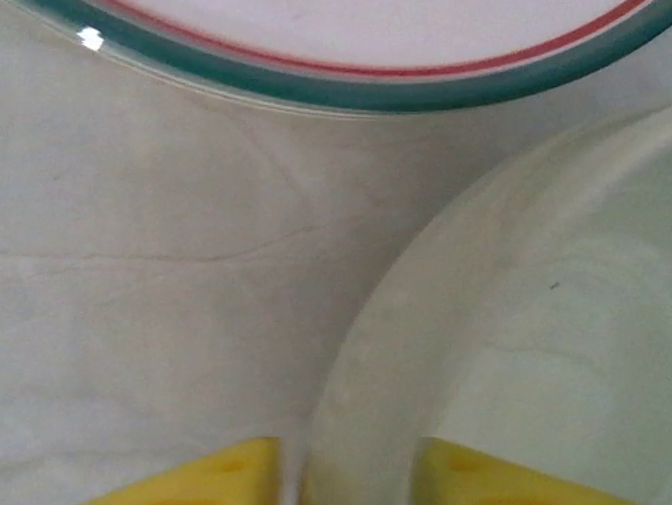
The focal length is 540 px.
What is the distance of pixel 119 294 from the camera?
114 millimetres

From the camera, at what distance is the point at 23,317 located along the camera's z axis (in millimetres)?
110

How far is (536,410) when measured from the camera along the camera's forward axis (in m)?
0.137

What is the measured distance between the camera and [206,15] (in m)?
0.081

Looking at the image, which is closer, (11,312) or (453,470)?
(453,470)

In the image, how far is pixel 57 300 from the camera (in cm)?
11.1

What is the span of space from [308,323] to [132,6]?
0.075m

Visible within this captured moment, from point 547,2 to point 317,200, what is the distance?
0.060 metres

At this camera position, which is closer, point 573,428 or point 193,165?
point 193,165

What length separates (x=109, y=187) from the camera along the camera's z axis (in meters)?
0.112

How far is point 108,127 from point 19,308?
42 mm

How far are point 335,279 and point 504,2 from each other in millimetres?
67

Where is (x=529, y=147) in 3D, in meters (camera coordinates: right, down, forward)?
(0.049, -0.027, 0.136)

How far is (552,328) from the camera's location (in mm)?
134

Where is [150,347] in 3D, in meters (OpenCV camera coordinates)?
(-0.041, 0.021, 0.117)

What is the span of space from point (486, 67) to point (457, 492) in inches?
2.64

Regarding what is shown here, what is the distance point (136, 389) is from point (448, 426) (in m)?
0.075

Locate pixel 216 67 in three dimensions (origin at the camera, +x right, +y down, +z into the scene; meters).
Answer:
(-0.017, -0.027, 0.079)

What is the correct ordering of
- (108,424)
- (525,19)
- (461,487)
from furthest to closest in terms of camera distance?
(108,424)
(525,19)
(461,487)

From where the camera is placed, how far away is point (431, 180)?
0.130 m

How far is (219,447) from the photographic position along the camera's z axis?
0.406 feet

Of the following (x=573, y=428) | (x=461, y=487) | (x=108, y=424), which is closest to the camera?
(x=461, y=487)

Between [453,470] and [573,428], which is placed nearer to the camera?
[453,470]
